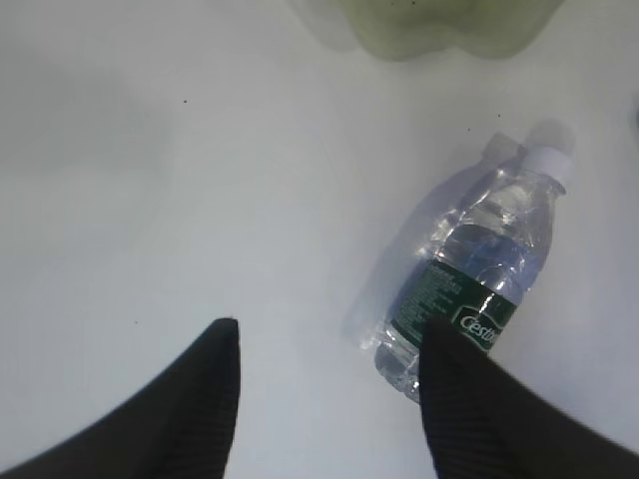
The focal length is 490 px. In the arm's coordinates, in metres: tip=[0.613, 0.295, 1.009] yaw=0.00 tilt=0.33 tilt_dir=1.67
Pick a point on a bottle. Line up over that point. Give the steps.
Bottle: at (484, 254)
Where the gripper would land: (335, 254)
Error right in the picture ≈ 0.090 m
Error up in the picture ≈ 0.005 m
Picture right, in the arm's axes = (cos(yaw), sin(yaw)) = (cos(0.00), sin(0.00)) = (1.000, 0.000)
Picture up, in the arm's axes = (-sin(yaw), cos(yaw)) = (0.000, 1.000)
Move = error right * picture right + error up * picture up = 0.090 * (1.000, 0.000) + 0.005 * (0.000, 1.000) = (0.090, 0.005) m
New position = tip + move = (0.613, 0.295) + (0.090, 0.005) = (0.703, 0.300) m
Length of the move = sqrt(0.090^2 + 0.005^2) = 0.090 m
Already lined up (within 0.02 m)? 0.090 >= 0.02, so no
